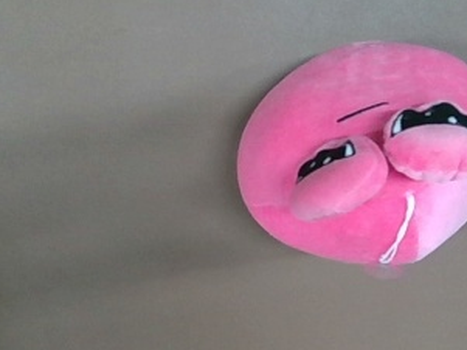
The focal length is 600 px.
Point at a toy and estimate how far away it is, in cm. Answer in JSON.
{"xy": [371, 149], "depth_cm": 33.5}
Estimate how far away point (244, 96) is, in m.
0.489
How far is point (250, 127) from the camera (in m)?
0.438
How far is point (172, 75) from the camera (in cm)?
48.3
